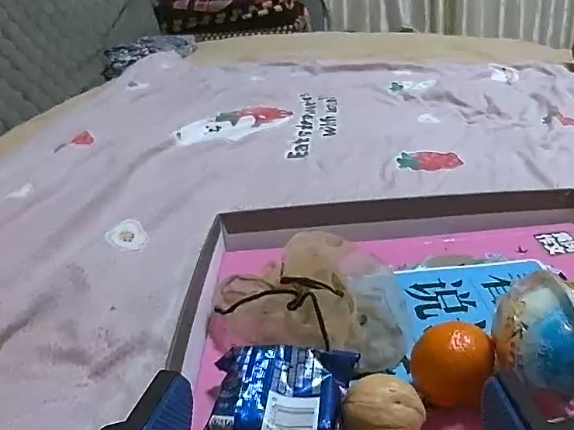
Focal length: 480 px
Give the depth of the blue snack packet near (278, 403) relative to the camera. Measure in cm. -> Roughly 18.6 cm.
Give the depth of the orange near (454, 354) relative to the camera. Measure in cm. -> Roughly 19.5 cm.
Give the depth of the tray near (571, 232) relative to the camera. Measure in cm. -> Roughly 35.7 cm.
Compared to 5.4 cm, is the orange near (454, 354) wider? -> No.
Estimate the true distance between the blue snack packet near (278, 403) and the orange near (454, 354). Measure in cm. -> My estimate is 7.6 cm.
